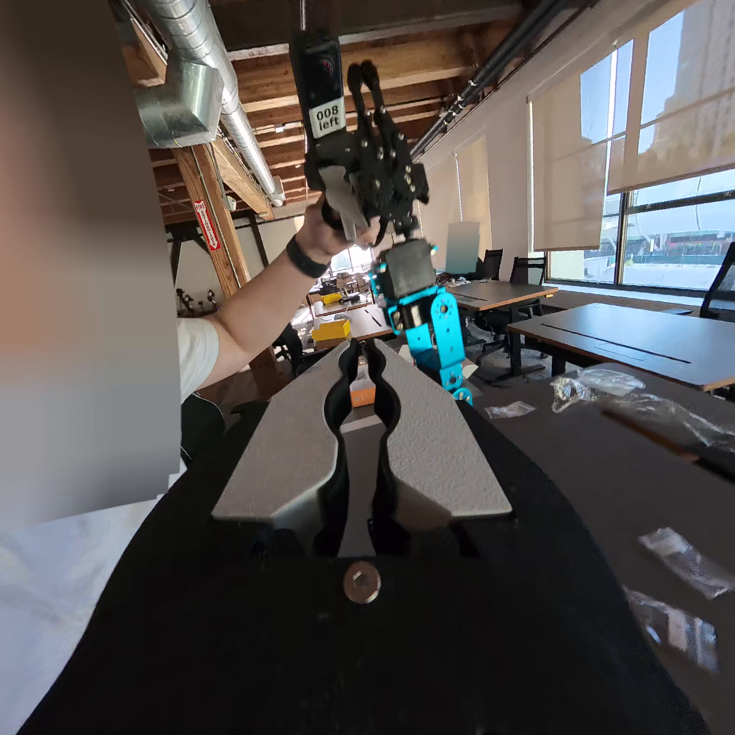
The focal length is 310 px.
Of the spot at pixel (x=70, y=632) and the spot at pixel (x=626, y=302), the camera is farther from the spot at pixel (x=626, y=302).
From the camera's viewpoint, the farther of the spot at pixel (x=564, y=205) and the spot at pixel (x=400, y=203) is the spot at pixel (x=564, y=205).
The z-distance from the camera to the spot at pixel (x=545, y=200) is 4.28 m.
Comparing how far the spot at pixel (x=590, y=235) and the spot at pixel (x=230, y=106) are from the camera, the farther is the spot at pixel (x=590, y=235).
